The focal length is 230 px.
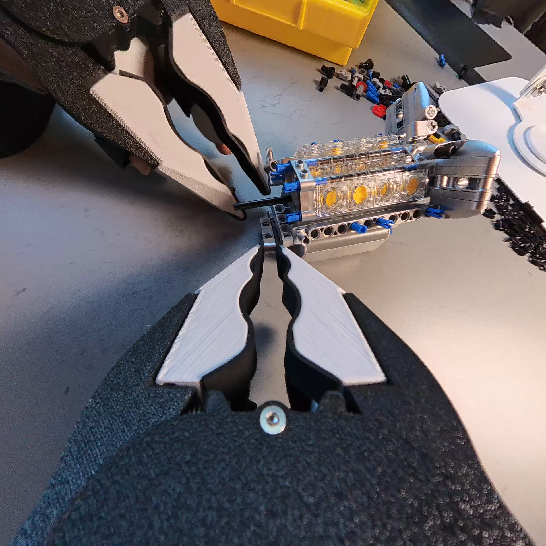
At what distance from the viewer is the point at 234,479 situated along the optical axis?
43mm

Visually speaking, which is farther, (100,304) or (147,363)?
(100,304)

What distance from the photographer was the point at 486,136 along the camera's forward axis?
0.818 ft

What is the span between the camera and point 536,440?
0.153 metres

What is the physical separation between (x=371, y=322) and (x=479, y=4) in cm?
57.7

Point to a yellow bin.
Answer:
(295, 26)

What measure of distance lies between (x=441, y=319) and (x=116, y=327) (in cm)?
23.2

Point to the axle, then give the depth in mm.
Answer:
(257,202), 143 mm

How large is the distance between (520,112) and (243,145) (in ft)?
1.109

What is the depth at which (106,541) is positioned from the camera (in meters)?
0.037

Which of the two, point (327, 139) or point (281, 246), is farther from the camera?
point (327, 139)

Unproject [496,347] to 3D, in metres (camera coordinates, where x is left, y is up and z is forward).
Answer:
(-0.169, -0.056, 0.173)

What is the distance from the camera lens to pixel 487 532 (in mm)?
38

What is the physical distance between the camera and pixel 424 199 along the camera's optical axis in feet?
0.444

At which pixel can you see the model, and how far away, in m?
(369, 192), 0.127 m

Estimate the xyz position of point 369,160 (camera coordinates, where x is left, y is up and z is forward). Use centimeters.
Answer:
(-5.5, 6.5, 13.2)

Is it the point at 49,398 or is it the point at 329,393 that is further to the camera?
the point at 49,398

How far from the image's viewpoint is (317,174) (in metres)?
0.129

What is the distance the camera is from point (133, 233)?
17.0cm

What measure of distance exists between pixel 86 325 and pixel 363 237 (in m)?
0.187

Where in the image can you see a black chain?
[517,230]
